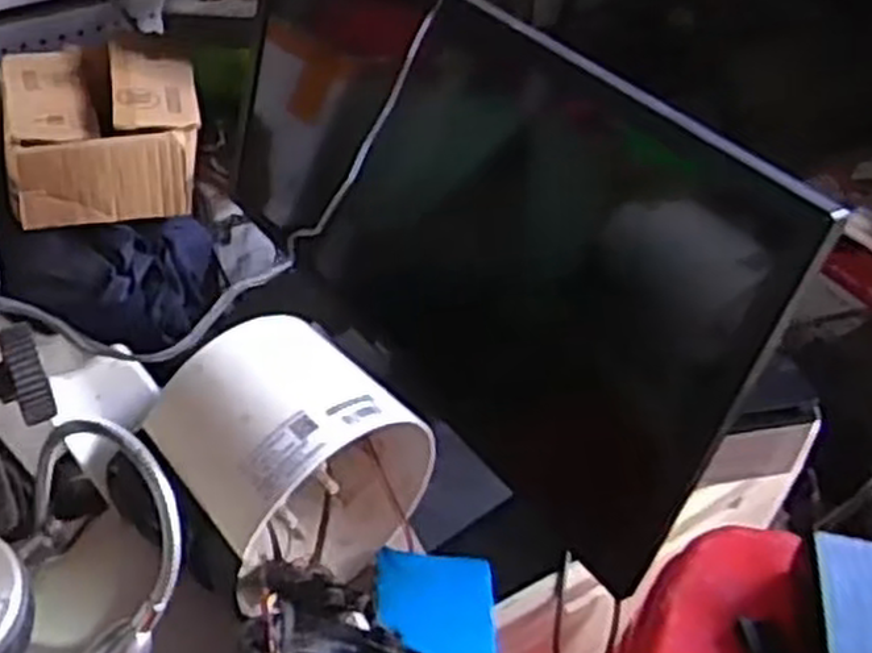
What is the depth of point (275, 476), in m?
0.505
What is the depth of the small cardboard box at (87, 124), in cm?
110.7
